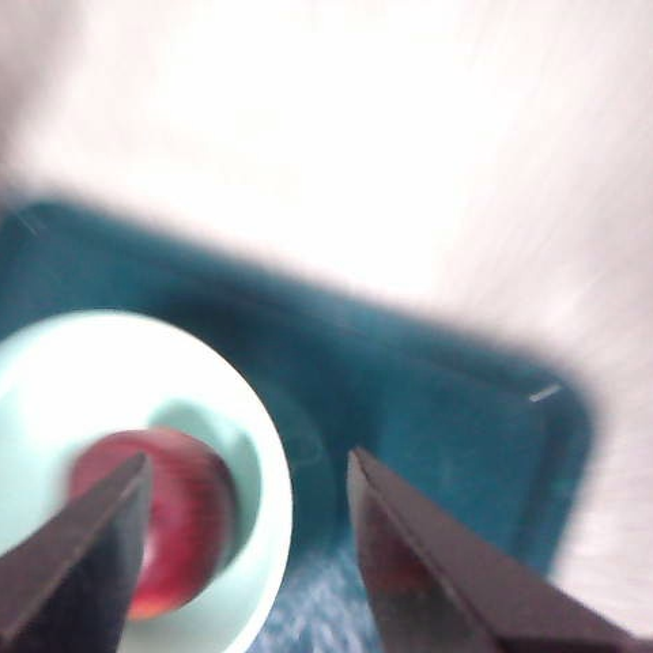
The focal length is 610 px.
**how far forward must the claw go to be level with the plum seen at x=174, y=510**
about 56 millimetres

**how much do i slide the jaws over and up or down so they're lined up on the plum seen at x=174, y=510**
left: 24 millimetres, then down: 54 millimetres

